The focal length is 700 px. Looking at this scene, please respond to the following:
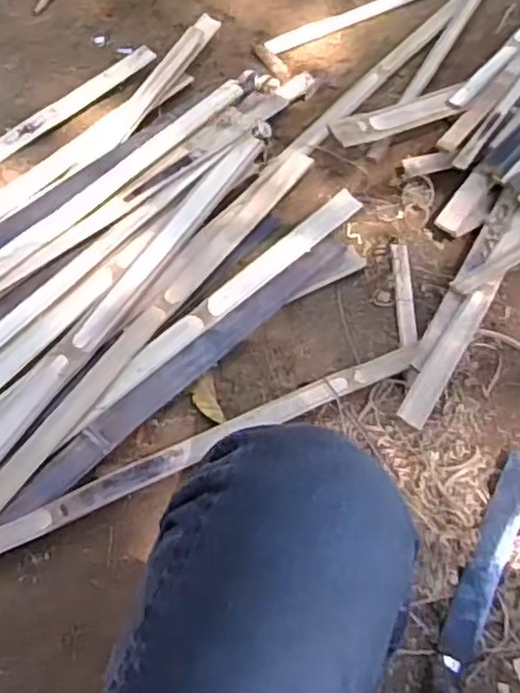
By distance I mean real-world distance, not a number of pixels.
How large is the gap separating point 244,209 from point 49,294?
0.952ft

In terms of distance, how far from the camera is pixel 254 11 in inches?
45.67

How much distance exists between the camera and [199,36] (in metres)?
1.029

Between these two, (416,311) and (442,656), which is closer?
(442,656)

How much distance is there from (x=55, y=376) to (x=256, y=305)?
26.5 cm

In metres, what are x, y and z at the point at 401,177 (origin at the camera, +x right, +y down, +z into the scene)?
(0.200, -0.247, 1.016)

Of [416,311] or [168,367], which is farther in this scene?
[416,311]

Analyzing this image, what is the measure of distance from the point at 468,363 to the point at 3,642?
2.098 ft

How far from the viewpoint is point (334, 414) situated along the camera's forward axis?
0.873 meters

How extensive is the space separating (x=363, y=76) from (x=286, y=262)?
0.412 meters

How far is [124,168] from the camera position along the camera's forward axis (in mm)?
932

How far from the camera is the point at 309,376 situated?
35.28 inches

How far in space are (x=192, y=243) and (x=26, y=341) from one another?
0.836ft

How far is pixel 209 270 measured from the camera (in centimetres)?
90.8

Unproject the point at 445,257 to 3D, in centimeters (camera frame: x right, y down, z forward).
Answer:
(24.8, -12.4, 96.9)

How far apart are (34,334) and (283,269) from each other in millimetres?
330

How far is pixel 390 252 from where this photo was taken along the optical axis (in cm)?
96.4

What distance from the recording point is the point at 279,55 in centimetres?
111.2

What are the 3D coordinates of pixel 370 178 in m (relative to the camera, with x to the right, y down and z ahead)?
(0.159, -0.249, 1.028)

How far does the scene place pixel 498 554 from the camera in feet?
2.711
